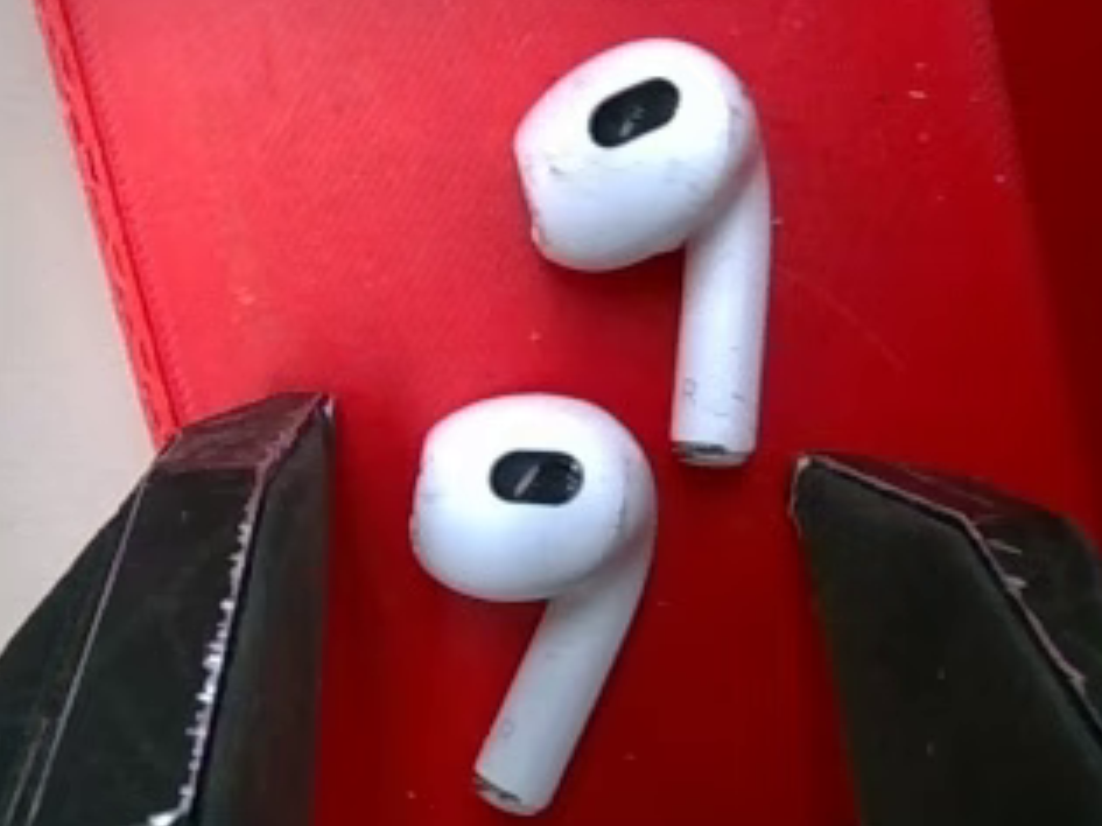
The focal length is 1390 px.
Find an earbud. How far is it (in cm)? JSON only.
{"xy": [533, 502], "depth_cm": 9.2}
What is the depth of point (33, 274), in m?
0.102
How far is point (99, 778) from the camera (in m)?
0.061
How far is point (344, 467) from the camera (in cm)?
10.6
